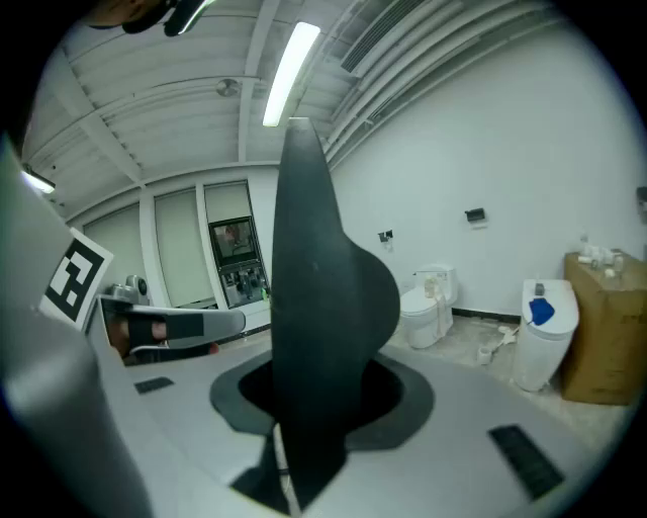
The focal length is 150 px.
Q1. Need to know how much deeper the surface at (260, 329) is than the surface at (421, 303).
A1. Around 1.18 meters deeper.

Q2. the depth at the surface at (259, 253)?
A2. Around 2.38 meters.

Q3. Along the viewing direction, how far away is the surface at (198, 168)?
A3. 1.74 meters or so.

